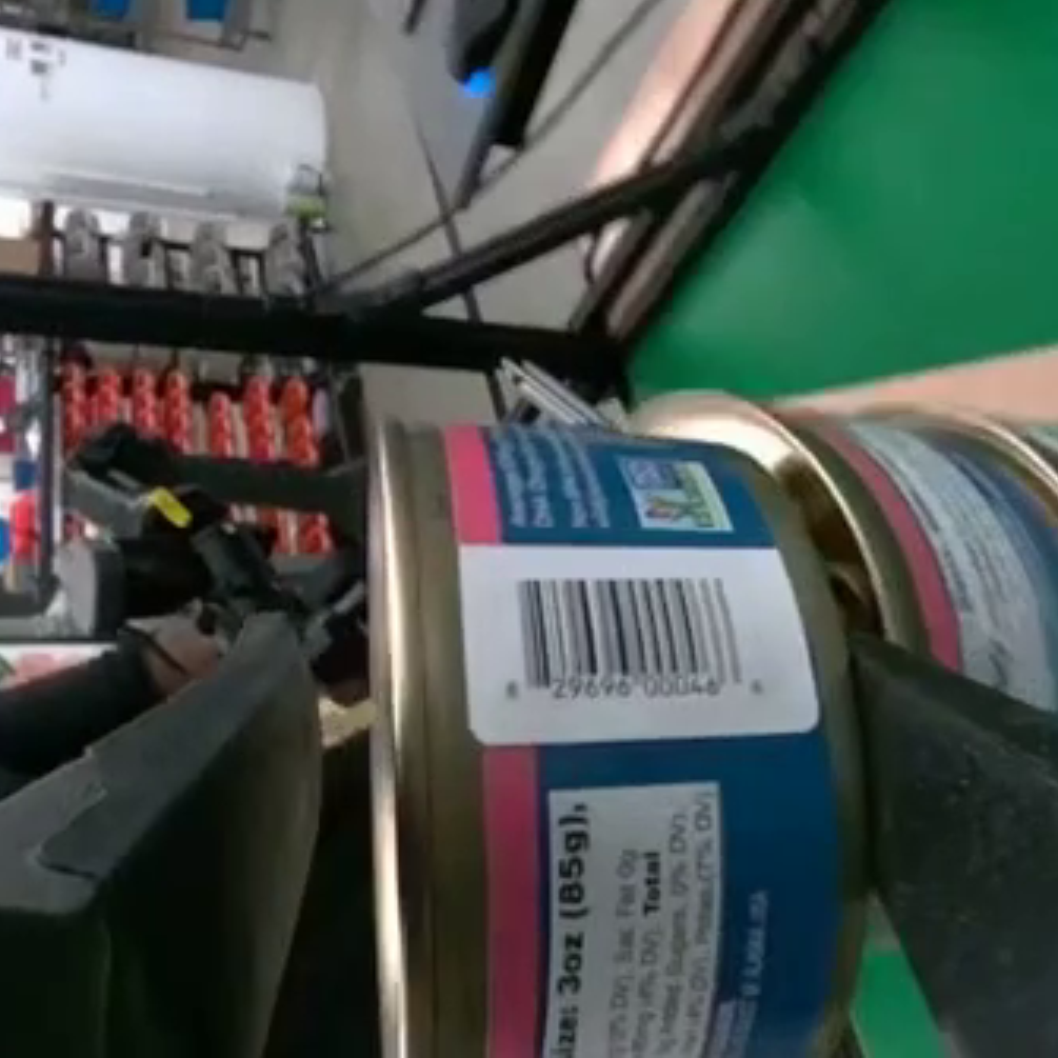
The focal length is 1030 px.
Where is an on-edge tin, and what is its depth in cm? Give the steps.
Position in the image: (620, 803)
Opposite edges: (376, 742), (853, 736)
Size in pixels = sqrt((853 - 376)^2 + (742 - 736)^2) = 477 px
Real size ≈ 4.3 cm
Distance = focal length * real size / size in pixels = 1030 * 4.3 / 477 = 9.3 cm
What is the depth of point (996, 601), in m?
0.127
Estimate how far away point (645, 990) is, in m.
0.089
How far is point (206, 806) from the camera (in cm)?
7.3
